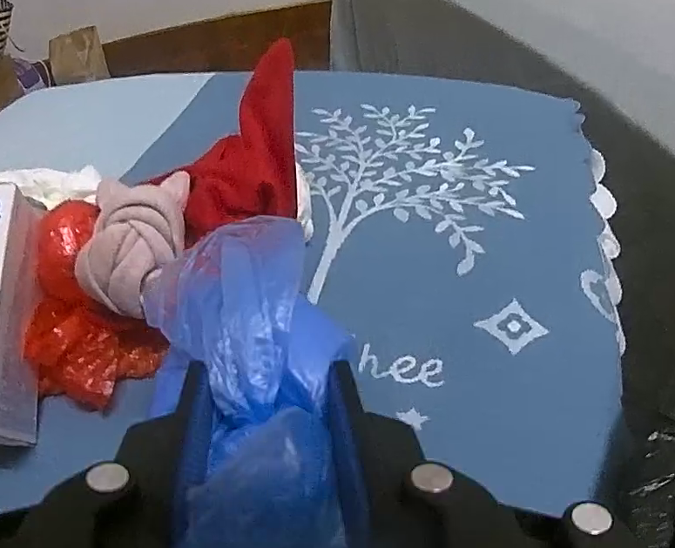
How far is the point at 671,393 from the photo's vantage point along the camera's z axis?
0.569ft

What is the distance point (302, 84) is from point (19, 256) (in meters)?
0.309

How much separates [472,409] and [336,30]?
1566 mm

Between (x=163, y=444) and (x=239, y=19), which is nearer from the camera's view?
(x=163, y=444)

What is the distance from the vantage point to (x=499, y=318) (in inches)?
9.23

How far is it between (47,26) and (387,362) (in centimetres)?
214.9

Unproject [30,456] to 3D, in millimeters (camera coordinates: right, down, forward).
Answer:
(-126, 79, 187)

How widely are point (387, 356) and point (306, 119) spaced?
228 millimetres

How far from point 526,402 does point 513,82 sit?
668 millimetres

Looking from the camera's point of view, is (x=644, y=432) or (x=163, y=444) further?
(x=644, y=432)

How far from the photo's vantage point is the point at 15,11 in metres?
1.632

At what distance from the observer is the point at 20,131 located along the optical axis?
1.436 ft

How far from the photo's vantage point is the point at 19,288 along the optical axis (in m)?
0.179

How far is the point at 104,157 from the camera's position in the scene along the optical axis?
376mm

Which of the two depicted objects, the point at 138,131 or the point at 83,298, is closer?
the point at 83,298

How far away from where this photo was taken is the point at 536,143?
345 mm

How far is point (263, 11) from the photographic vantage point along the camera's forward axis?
6.247ft

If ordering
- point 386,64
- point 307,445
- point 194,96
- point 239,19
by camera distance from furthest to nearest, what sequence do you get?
point 239,19 → point 386,64 → point 194,96 → point 307,445

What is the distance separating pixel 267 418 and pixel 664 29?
0.906 metres

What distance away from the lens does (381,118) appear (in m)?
0.379

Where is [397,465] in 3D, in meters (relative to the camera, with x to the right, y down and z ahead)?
(0.010, 0.030, 0.079)

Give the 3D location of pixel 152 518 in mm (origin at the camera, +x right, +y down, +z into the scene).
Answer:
(-24, 34, 65)

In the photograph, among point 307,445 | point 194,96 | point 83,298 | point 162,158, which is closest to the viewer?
point 307,445
